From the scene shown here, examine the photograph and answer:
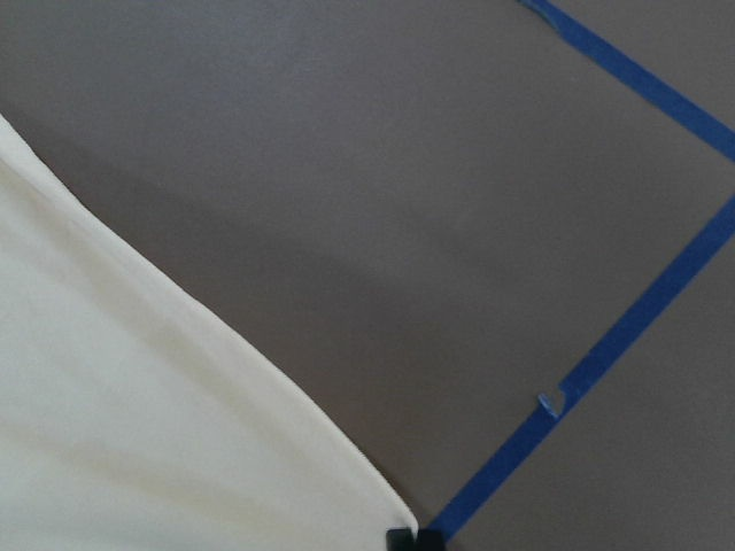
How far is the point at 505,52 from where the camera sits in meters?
0.238

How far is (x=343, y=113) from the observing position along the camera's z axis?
9.81 inches

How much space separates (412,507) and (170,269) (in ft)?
0.513

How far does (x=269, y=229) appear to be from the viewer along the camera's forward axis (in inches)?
9.85

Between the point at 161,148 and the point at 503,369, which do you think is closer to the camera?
the point at 503,369

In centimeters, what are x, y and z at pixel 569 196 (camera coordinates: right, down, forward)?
(8.5, -3.3, 22.6)

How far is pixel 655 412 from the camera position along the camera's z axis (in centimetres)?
21.1

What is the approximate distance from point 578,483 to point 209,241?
194 millimetres

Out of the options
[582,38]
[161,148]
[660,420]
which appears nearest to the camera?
[660,420]

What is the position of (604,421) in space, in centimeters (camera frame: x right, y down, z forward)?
(9.5, 6.0, 21.4)

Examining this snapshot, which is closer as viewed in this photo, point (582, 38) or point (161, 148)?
point (582, 38)

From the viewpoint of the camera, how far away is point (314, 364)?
9.41 inches

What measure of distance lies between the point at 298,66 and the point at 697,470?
0.245 m

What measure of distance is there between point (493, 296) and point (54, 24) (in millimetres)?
273

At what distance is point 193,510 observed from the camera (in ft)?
0.759

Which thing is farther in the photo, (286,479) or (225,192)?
(225,192)

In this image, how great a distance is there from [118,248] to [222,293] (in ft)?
0.184

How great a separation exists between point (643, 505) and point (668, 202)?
0.122 m

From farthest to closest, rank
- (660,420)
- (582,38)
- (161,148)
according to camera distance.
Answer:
(161,148), (582,38), (660,420)

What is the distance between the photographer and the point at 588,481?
213mm

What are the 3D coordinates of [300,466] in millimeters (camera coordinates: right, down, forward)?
(-28, 80, 219)

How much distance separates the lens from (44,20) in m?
0.288

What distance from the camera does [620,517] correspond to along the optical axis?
210 mm
